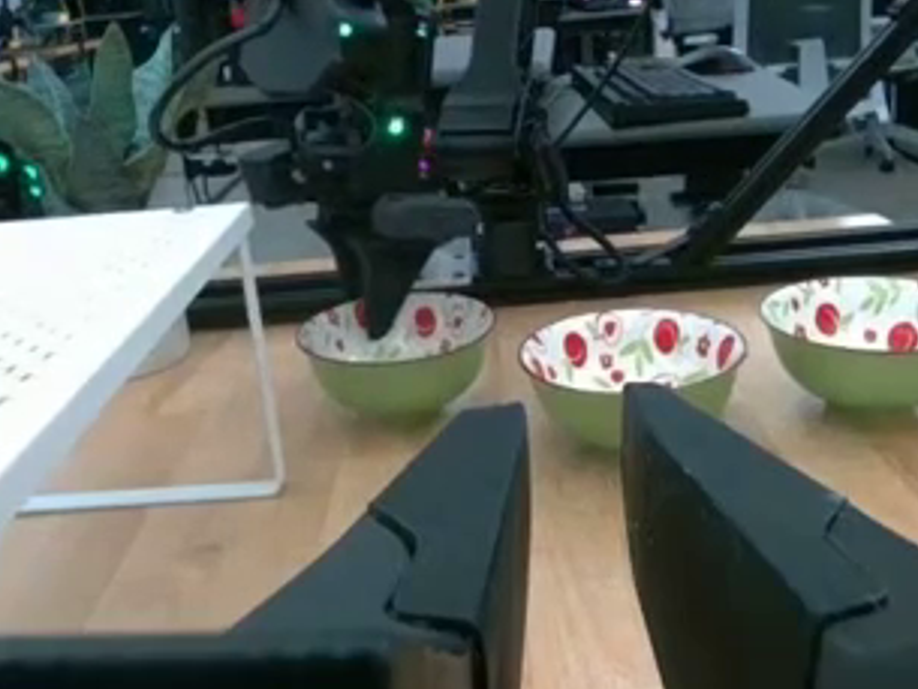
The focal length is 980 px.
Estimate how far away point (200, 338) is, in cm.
74.6
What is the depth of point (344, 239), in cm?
58.7
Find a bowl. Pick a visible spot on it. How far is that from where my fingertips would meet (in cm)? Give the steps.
Where the fingertips would meet: at (559, 417), depth ~ 11.0 cm
Bowl: at (597, 353), depth ~ 55.8 cm
Forward = object depth - fingertip depth = 55.8 - 11.0 = 44.8 cm
Right of the fingertips ~ 6.3 cm
Down from the fingertips ~ 4.2 cm
Distance = sqrt(forward**2 + right**2 + down**2) = sqrt(44.8**2 + 6.3**2 + 4.2**2) = 45.4 cm
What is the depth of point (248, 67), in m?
0.55
